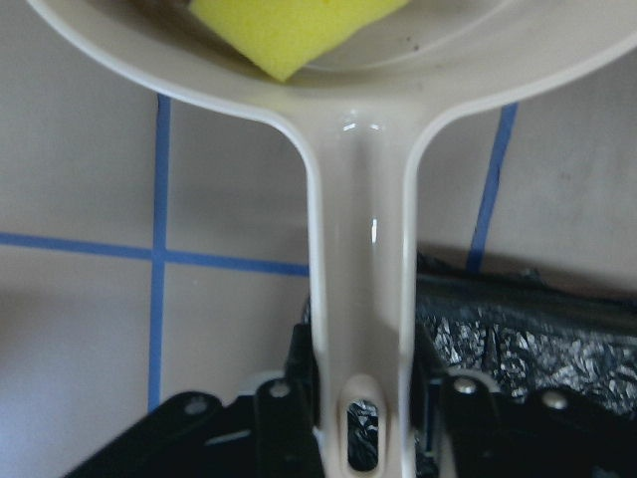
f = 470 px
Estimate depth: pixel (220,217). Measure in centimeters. Roughly 33 centimeters from the viewpoint.
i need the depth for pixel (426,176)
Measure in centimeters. Estimated at 33 centimeters.
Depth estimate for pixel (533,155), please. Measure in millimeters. Estimated at 321 millimeters.
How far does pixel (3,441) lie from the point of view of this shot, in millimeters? Approximately 382 millimeters.
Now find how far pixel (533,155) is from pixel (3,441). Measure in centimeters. 47 centimeters
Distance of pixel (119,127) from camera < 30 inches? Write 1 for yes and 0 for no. 1
